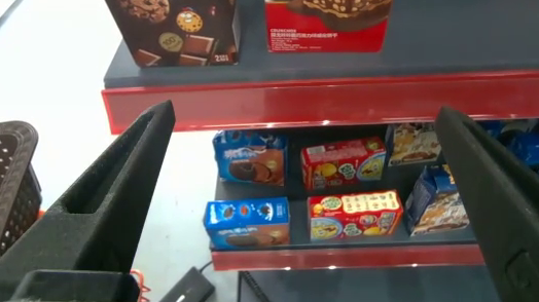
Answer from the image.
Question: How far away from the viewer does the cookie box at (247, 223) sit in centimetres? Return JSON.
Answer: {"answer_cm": 51.1}

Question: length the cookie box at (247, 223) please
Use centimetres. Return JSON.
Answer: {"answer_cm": 12.6}

